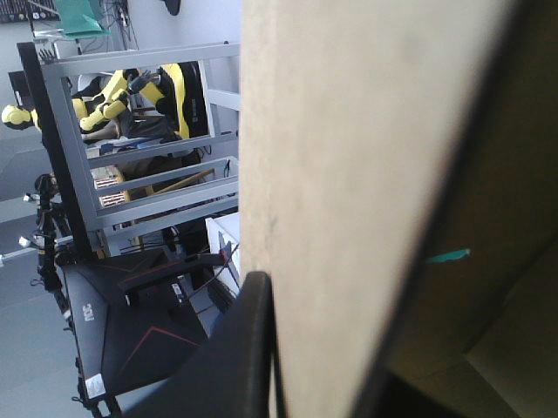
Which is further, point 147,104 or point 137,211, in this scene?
point 147,104

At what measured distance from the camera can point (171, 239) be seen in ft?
6.729

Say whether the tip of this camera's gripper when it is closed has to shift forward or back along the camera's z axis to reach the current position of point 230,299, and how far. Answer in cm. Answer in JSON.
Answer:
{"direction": "forward", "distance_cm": 150.4}

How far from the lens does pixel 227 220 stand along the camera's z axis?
1695mm

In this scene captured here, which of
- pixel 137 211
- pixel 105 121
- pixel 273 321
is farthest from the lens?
pixel 105 121

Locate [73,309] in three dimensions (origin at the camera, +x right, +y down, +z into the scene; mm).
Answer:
(-651, 397, 1408)

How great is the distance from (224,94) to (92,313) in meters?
1.518

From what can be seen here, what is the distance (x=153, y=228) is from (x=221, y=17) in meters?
1.303

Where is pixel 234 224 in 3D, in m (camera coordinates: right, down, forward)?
(-0.154, 0.143, 1.655)

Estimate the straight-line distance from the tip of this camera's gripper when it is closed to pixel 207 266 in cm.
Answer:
142.1

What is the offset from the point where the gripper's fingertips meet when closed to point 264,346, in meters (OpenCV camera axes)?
(-0.004, -0.002, -0.039)

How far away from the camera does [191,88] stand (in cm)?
303.2

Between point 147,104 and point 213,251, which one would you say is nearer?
point 213,251

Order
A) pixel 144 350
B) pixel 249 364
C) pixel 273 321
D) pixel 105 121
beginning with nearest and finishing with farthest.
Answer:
pixel 249 364 < pixel 273 321 < pixel 144 350 < pixel 105 121

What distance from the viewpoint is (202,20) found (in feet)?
8.986

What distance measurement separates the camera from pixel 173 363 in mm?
1214

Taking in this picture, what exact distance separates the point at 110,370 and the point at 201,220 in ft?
3.164

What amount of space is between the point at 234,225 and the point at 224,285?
0.786ft

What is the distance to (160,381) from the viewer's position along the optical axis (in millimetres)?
1172

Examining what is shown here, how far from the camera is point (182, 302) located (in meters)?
1.434

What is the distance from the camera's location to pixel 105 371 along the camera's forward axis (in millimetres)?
1202

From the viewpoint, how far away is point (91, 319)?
1370 mm

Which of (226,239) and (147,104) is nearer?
(226,239)

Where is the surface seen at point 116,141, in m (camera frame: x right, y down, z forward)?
(-1.207, -0.350, 3.300)

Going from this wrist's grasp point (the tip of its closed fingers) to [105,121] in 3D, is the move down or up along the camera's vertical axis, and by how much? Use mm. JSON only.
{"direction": "up", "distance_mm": 528}

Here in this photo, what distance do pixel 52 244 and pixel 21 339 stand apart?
1662 millimetres

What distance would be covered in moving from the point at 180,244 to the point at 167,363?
3.003ft
